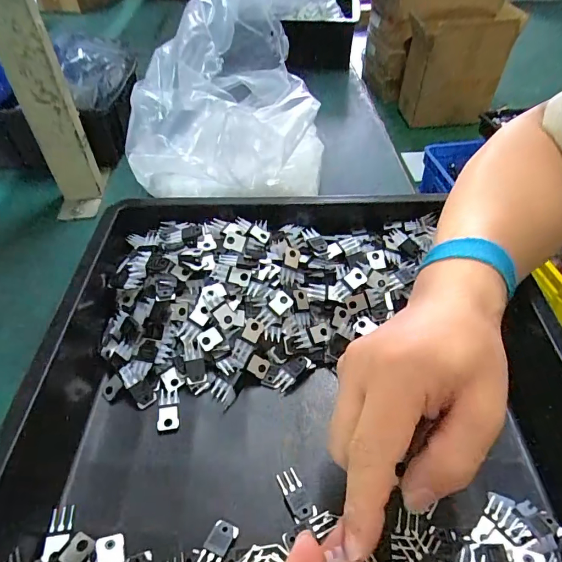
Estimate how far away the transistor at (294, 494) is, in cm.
28.2
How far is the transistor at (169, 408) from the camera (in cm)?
32.4
